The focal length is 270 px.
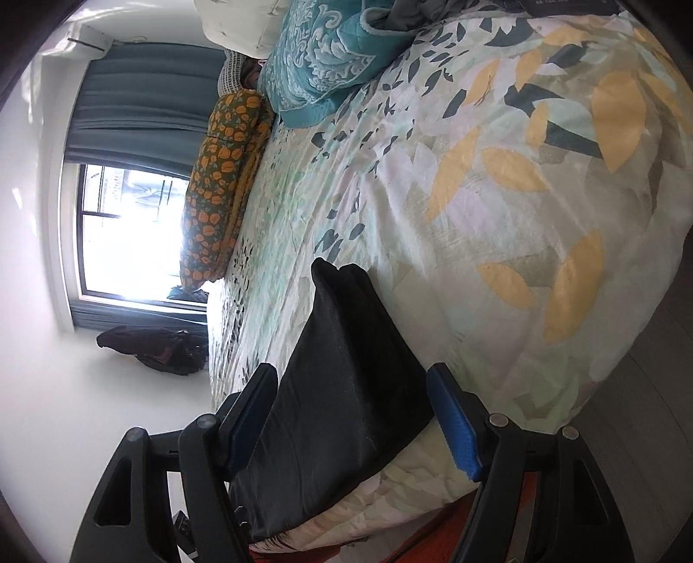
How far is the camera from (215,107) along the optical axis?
0.79 metres

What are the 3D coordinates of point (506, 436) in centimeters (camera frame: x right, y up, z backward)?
(4.7, -4.2, -6.3)

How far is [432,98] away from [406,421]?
0.693ft

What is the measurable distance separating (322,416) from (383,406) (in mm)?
96

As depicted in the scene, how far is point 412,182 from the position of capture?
0.16 metres

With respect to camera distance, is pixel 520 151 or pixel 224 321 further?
pixel 224 321

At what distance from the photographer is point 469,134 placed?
0.12 m

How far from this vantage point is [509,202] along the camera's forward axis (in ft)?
0.31

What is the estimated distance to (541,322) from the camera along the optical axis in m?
0.09

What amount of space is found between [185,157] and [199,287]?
146.9 cm

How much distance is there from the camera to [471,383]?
0.11 m

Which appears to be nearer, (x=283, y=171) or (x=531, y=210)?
(x=531, y=210)

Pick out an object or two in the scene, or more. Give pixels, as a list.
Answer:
- window [126,229]

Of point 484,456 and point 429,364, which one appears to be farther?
point 429,364

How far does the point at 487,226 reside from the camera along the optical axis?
0.11 m

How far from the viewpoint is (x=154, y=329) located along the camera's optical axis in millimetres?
2369

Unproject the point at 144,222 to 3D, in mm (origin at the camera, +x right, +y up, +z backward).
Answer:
(-2345, 859, -2261)

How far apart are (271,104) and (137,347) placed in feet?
9.19
